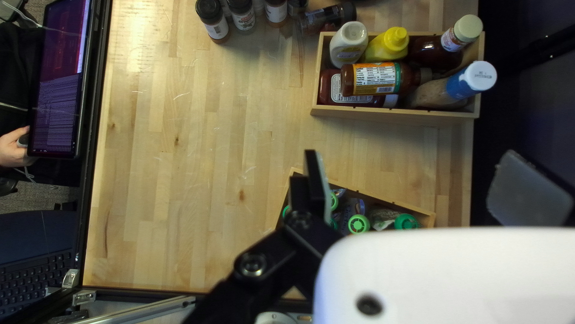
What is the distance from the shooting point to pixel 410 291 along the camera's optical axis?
0.239 ft

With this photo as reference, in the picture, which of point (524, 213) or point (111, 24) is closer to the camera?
point (524, 213)

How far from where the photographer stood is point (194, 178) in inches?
25.13

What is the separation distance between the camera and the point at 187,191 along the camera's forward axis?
637 millimetres

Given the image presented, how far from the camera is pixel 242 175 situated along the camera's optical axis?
0.638m

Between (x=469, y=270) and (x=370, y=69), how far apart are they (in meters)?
0.495

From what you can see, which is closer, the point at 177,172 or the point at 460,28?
the point at 460,28

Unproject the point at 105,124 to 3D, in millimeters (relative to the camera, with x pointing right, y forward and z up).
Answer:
(-360, 646, 68)

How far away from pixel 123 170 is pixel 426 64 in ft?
1.983

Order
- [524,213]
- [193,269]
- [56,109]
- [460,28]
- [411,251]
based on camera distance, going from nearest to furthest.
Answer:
[411,251] < [524,213] < [460,28] < [193,269] < [56,109]

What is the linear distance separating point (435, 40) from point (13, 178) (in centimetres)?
126.9

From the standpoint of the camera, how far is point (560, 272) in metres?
0.073

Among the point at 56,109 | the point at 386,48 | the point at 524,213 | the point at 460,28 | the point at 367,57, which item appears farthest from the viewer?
the point at 56,109

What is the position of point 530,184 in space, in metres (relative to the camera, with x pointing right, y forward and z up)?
(0.104, 0.131, -0.011)

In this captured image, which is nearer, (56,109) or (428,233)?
(428,233)

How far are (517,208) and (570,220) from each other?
0.027 meters

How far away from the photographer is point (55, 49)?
2.279 feet

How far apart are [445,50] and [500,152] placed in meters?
0.442

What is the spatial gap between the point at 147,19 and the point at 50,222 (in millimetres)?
591

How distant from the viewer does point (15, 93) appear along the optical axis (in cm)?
88.2

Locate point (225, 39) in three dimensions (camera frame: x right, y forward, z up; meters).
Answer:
(-0.115, 0.647, 0.242)

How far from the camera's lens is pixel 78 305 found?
600 millimetres

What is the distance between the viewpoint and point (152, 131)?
644mm
